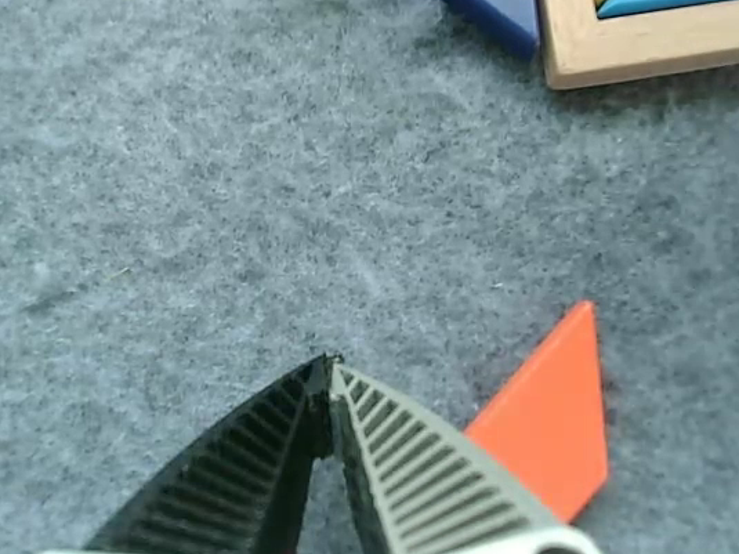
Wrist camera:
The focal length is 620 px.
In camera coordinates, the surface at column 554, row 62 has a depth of 127 mm.
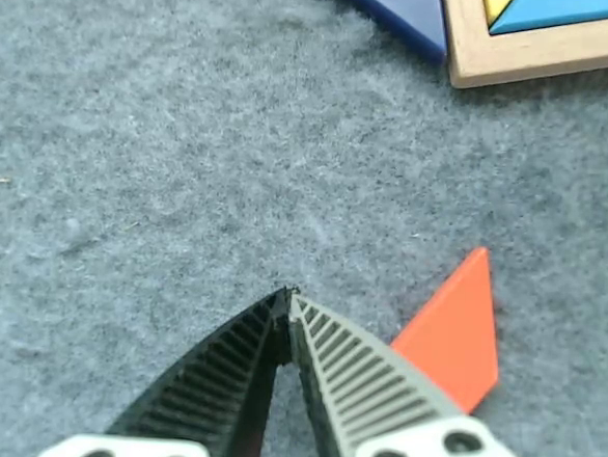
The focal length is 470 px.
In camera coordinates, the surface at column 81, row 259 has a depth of 138 mm.
